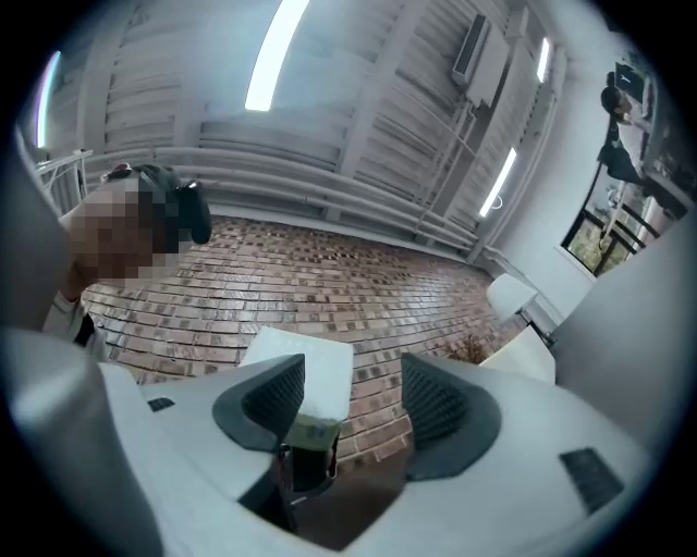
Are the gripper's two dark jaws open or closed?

The jaws are open, with a gap between them.

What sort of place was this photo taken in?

It was taken indoors, in a room with a high, pale ceiling that has exposed beams and pipes.

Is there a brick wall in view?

Yes, there is.

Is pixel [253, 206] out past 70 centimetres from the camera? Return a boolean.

True

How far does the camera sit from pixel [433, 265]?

184.0 centimetres

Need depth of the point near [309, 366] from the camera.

12.0 centimetres

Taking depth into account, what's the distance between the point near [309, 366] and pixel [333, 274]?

91.7 centimetres

